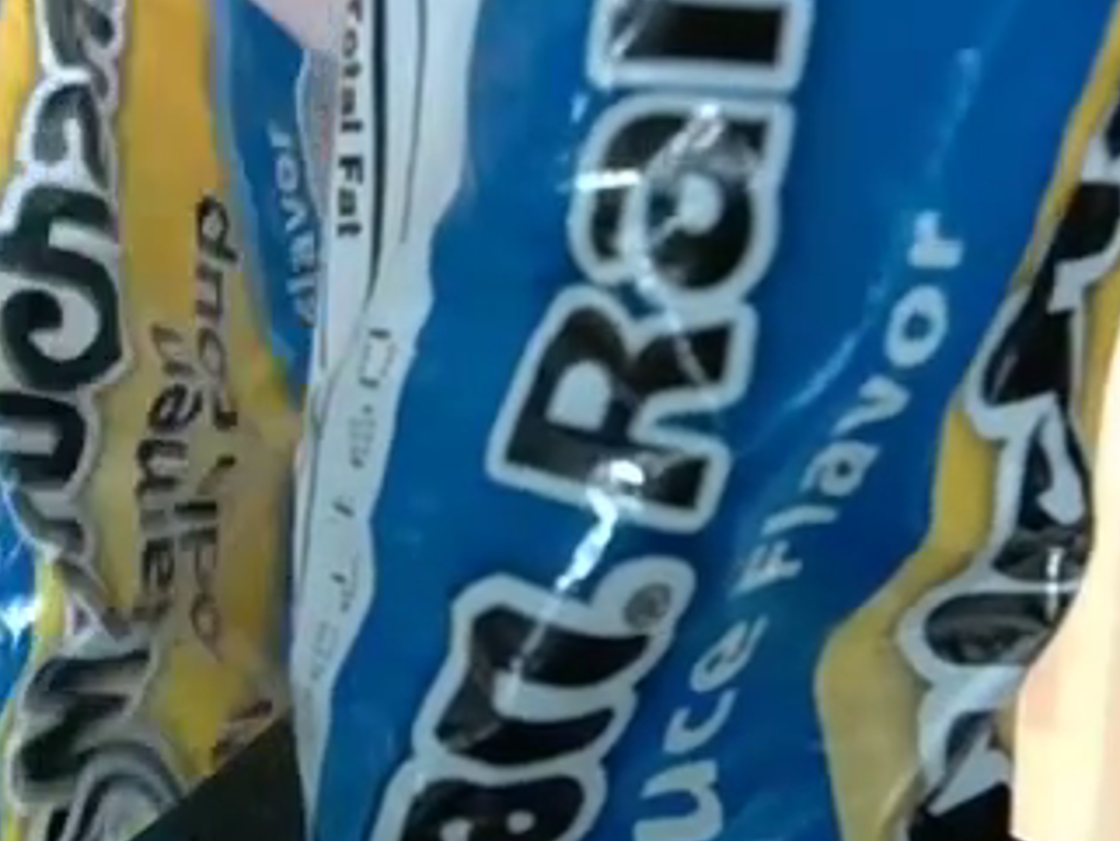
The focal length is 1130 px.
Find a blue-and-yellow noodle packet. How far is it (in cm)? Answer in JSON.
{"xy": [755, 120], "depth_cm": 5.2}
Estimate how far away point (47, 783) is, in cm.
11.3
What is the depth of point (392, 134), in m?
0.060
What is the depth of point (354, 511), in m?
0.062
